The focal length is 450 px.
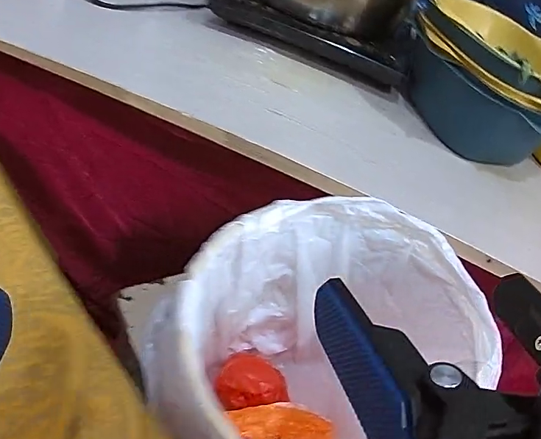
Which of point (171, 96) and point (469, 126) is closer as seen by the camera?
point (171, 96)

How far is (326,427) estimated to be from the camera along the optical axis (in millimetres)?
450

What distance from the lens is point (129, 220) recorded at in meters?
0.71

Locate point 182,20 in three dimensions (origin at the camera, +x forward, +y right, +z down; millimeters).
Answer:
(563, -111, -269)

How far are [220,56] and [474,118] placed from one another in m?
0.31

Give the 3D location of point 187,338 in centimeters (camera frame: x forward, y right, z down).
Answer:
(27.2, -4.9, 7.5)

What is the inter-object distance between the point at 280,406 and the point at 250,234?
0.690ft

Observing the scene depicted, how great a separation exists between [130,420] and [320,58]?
50.3 cm

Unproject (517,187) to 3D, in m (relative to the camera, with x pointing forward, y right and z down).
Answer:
(0.509, 0.314, -0.028)

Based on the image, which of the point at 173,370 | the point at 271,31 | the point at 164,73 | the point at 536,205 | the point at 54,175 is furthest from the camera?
the point at 54,175

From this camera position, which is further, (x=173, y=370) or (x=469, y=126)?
(x=469, y=126)

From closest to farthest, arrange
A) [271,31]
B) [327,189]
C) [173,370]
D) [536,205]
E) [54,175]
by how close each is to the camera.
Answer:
1. [173,370]
2. [327,189]
3. [536,205]
4. [271,31]
5. [54,175]

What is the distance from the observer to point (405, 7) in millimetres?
555

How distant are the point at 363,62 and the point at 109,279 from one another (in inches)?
23.95

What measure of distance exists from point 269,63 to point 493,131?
0.28 metres

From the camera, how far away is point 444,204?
431 mm

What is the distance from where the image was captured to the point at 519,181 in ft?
1.71

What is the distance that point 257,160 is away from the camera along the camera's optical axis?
16.41 inches

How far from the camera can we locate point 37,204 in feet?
2.46

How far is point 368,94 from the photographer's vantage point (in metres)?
0.55

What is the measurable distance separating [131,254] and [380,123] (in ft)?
1.57

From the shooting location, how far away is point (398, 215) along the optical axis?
388mm
